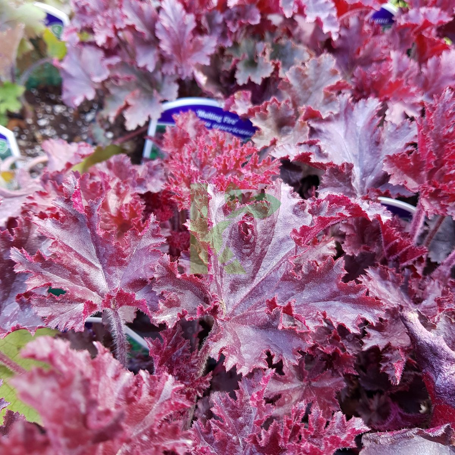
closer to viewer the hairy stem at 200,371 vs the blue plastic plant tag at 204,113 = hairy stem
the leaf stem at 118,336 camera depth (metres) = 0.26
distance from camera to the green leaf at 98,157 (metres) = 0.38
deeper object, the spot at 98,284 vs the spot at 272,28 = spot at 272,28
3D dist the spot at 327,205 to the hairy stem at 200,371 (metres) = 0.09
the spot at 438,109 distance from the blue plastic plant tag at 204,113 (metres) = 0.14
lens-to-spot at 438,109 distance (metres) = 0.27
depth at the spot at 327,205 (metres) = 0.25
